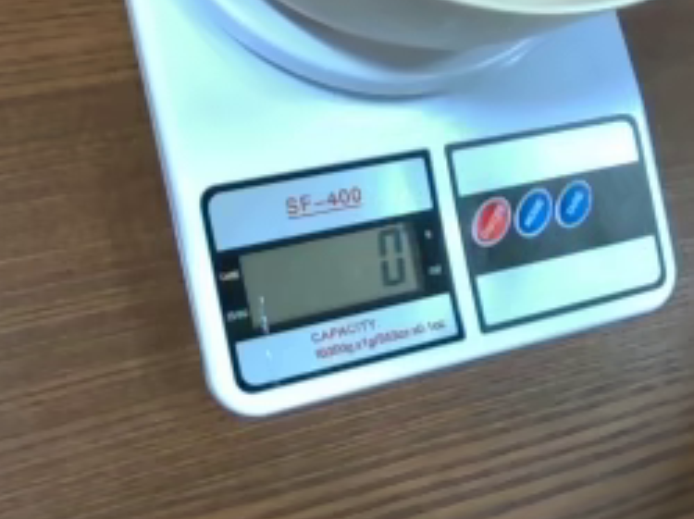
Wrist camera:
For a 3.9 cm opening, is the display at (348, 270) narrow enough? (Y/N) Y.
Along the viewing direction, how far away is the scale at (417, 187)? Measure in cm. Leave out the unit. 25.7
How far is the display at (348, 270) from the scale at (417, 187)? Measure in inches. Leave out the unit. 1.3
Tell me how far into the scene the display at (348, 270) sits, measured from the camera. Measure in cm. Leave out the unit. 24.8
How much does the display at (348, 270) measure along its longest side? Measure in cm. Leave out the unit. 5.0
